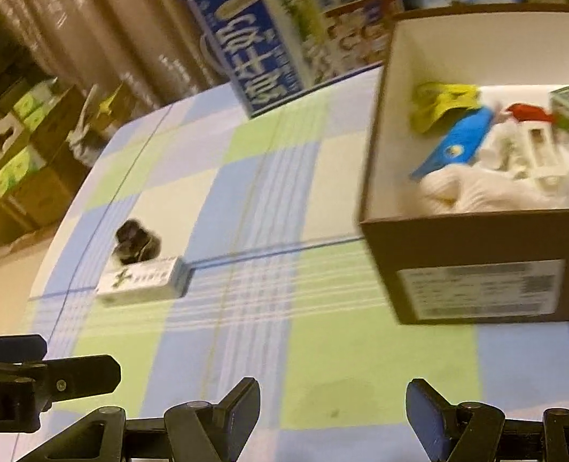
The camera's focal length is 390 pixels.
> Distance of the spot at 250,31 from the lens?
51.1 cm
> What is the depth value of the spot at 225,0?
47.3 cm
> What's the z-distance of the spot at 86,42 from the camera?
157.6 cm
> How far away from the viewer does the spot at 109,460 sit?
6.3 cm
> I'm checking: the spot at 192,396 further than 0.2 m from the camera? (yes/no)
Yes
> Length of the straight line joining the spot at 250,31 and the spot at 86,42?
152.7 cm
